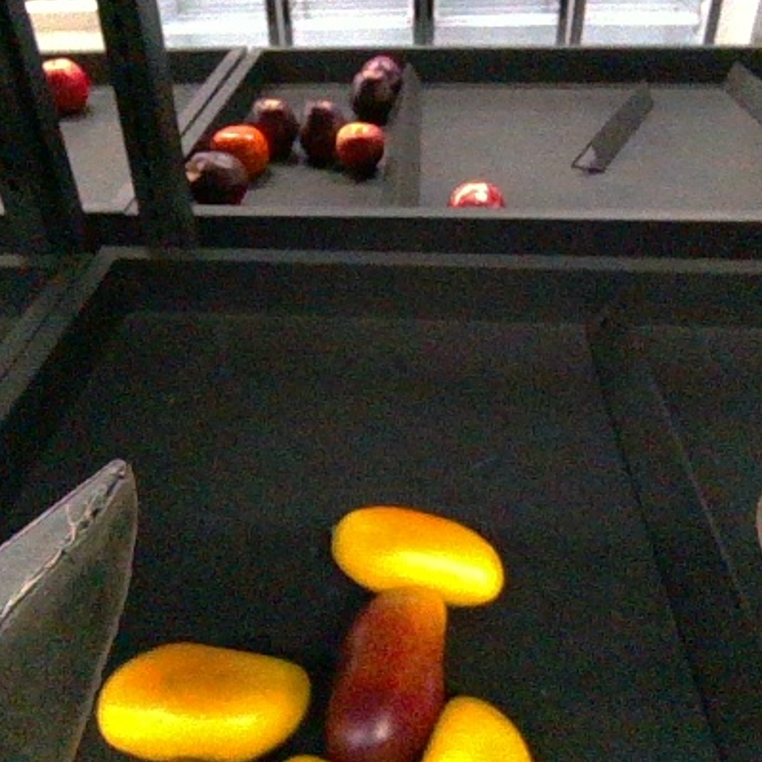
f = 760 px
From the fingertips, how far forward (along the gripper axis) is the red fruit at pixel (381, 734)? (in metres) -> 0.166 metres
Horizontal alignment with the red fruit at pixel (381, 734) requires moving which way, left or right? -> left
